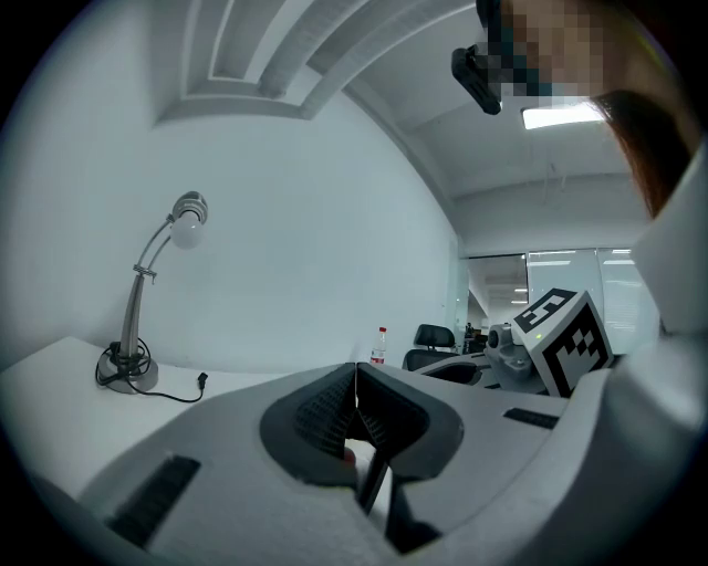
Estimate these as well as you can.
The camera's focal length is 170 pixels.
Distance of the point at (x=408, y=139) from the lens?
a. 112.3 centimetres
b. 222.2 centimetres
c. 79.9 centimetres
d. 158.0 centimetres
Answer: d. 158.0 centimetres
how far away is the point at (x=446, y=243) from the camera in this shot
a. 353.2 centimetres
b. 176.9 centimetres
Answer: b. 176.9 centimetres
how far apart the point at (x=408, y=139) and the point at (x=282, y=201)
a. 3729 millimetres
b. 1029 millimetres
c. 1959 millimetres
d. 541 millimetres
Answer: c. 1959 millimetres
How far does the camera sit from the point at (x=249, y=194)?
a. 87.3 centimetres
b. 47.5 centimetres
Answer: b. 47.5 centimetres
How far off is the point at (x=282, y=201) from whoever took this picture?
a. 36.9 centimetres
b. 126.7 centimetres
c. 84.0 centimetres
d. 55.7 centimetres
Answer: d. 55.7 centimetres
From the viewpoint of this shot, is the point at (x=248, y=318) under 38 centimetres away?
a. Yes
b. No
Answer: b. No
